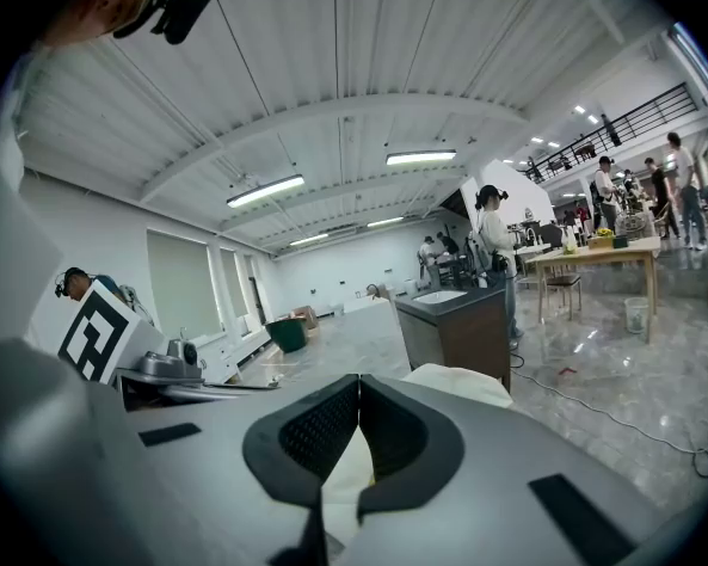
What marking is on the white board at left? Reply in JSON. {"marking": "black and white square fiducial pattern"}
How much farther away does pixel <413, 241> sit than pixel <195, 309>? approximately 2.18 meters
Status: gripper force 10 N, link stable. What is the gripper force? 10 N
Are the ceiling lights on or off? They are on.
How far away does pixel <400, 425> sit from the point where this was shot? approximately 0.07 meters
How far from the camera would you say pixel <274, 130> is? approximately 1.44 meters
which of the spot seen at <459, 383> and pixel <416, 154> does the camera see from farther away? pixel <416, 154>
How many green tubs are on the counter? There is one green tub on the counter.
